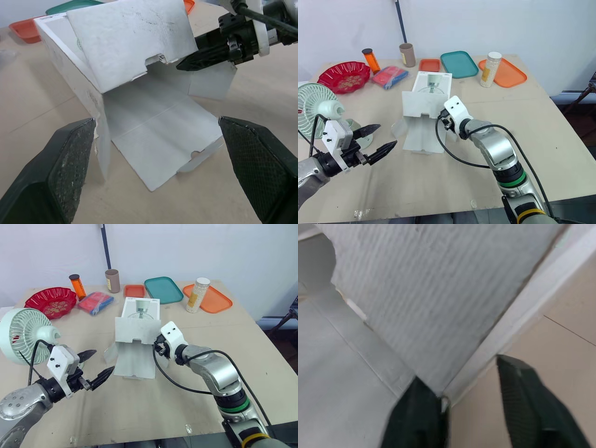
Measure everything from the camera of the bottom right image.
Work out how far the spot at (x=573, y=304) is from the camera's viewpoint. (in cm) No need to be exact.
20 cm
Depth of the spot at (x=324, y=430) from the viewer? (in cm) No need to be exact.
13 cm
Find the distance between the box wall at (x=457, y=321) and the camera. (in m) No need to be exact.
0.06 m
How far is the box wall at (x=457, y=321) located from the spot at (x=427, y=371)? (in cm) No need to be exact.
2 cm
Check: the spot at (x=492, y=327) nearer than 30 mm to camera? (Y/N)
N
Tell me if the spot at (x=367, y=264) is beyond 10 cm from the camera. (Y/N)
N
